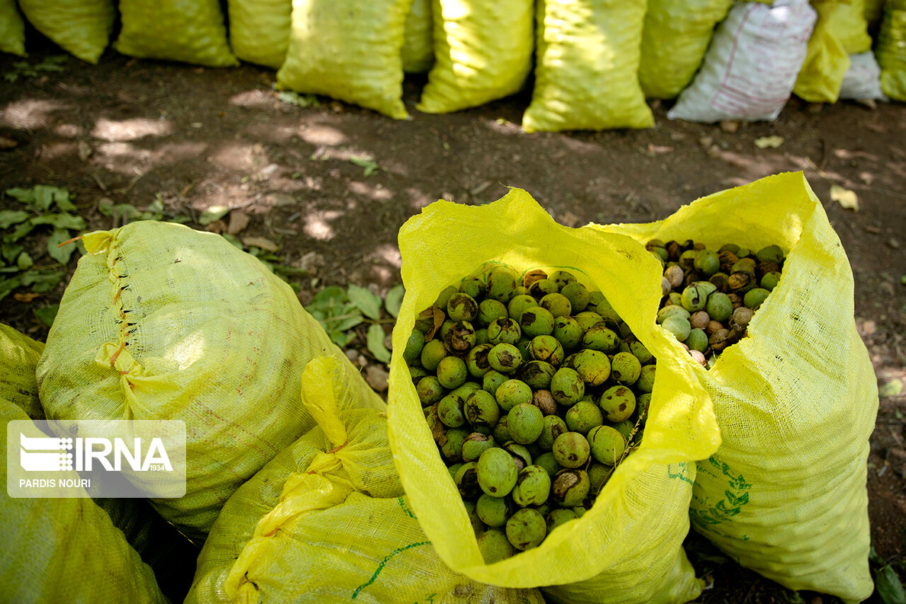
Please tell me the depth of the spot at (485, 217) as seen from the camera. The spot at (485, 217) sits about 95.5 cm away.
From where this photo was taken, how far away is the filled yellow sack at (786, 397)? 82.9 cm from the camera.
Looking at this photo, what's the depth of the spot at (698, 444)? Close to 74.4 cm.
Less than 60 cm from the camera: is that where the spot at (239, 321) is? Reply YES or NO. NO
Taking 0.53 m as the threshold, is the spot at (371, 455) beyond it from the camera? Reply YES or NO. YES
